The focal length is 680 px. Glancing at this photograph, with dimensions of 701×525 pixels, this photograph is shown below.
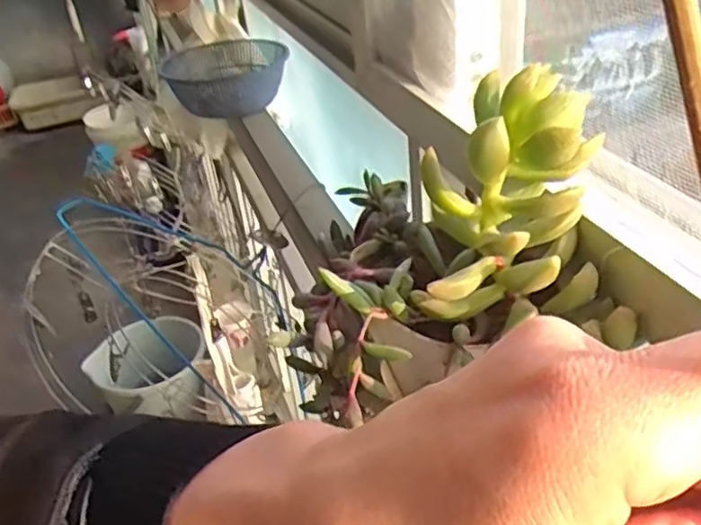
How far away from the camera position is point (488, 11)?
386 millimetres

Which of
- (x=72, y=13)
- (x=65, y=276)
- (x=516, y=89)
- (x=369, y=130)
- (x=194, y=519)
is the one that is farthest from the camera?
(x=72, y=13)

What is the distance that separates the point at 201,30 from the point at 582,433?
1.120m

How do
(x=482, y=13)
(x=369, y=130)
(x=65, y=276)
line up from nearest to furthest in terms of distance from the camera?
(x=482, y=13) < (x=65, y=276) < (x=369, y=130)

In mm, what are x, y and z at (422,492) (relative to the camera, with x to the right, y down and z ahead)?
(14, 44, 131)

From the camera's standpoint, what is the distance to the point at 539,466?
11.6 cm

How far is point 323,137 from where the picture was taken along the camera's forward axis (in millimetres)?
1069

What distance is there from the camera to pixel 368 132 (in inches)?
42.67

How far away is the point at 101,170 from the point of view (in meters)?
1.164

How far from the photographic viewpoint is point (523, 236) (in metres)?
0.236

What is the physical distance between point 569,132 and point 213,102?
25.63 inches

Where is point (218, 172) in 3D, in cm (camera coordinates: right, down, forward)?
(-24.6, -16.9, 127.0)

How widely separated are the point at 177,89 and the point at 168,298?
34.6 cm

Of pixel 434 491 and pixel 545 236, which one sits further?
pixel 545 236

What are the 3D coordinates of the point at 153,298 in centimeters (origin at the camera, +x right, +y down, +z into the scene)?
(-29.0, 5.3, 100.0)

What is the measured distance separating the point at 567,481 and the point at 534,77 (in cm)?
15.9

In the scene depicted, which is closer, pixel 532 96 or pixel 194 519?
pixel 194 519

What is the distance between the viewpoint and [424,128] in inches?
19.00

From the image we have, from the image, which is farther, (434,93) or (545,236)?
(434,93)

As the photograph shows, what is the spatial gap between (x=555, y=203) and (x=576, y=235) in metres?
0.025

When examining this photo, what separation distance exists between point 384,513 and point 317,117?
3.059 feet

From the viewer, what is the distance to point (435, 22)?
362mm

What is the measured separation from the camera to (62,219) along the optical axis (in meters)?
0.666
